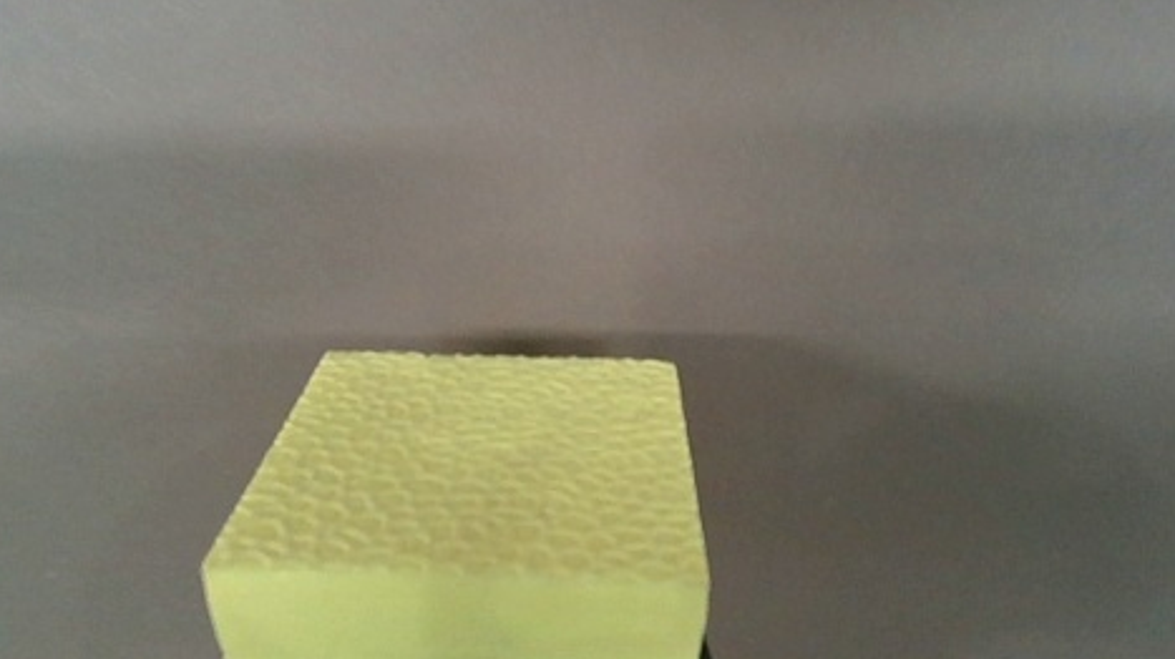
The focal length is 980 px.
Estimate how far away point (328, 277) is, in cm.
19.4
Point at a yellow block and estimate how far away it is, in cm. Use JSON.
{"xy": [454, 574], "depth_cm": 11.4}
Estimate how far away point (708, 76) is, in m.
0.18
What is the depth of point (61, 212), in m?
0.19
